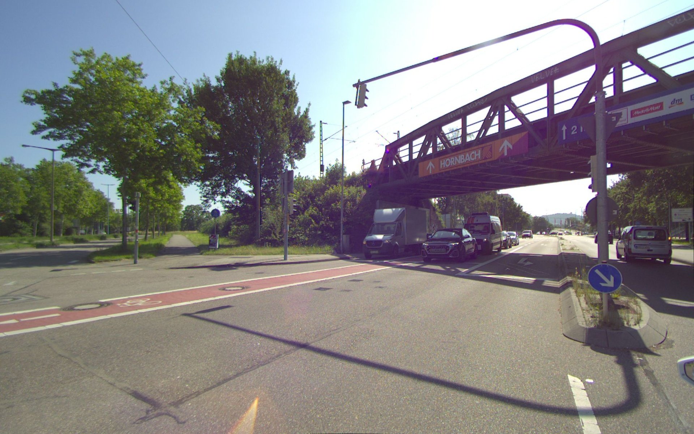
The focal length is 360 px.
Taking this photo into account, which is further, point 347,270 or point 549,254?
point 549,254

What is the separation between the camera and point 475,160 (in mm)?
20439

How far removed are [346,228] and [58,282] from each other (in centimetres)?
1770

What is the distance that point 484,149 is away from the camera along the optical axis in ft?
65.3

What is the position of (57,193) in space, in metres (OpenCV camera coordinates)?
(-48.65, -4.17, 59.27)

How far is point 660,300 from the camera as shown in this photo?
7989mm

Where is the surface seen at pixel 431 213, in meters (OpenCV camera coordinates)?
(10.00, -0.69, 43.77)

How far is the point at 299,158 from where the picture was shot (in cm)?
4160

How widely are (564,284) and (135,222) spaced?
18.6 meters

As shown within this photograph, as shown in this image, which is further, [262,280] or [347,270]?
[347,270]

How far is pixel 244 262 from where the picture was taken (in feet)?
56.6

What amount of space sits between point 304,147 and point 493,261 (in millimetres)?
26259

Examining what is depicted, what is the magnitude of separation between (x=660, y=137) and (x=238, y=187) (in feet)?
90.3

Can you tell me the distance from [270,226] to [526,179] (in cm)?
2076

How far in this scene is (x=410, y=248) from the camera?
26.7 m

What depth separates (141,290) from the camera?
32.9 feet

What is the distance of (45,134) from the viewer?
22004 mm

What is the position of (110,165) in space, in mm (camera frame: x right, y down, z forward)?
(-13688, -2966, 20361)

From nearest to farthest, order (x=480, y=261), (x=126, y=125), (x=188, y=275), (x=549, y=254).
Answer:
(x=188, y=275) < (x=480, y=261) < (x=126, y=125) < (x=549, y=254)

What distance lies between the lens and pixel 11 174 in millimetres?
44758

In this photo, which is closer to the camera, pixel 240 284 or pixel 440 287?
pixel 440 287

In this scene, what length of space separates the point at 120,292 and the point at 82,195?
80727mm

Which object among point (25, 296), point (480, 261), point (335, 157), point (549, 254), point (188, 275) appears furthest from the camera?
point (335, 157)
